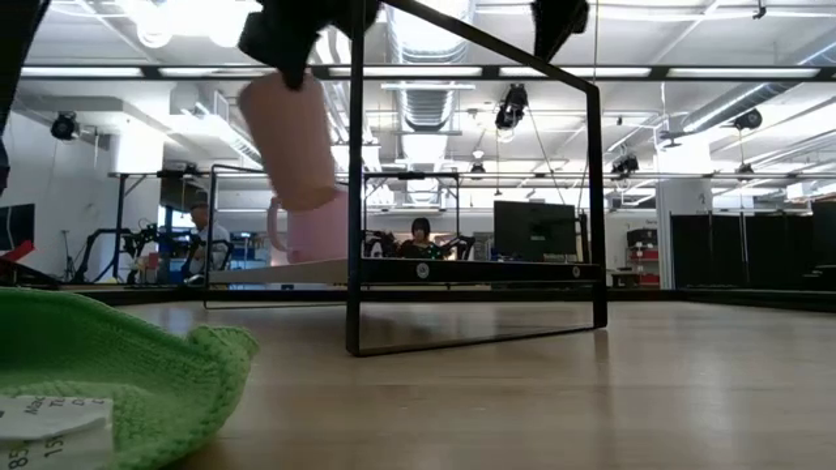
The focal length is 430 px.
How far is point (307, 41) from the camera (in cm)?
37.3
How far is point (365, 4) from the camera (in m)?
0.407
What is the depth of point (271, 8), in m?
0.358
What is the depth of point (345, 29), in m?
0.440
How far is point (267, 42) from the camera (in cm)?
38.2
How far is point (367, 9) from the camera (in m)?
0.412
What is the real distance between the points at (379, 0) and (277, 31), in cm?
11.3
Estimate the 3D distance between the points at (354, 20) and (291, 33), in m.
0.087
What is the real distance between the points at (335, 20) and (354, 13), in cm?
2.6
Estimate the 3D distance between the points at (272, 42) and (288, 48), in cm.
2.1
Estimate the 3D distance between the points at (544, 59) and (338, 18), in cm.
21.3
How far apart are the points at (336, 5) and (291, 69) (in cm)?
6.8
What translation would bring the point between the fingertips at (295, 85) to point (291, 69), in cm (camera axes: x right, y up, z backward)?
-0.1, 1.1, 0.7
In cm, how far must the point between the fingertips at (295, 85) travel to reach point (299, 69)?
1.4
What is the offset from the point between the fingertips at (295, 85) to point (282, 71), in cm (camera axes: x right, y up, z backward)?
-1.2, 1.3, 0.0
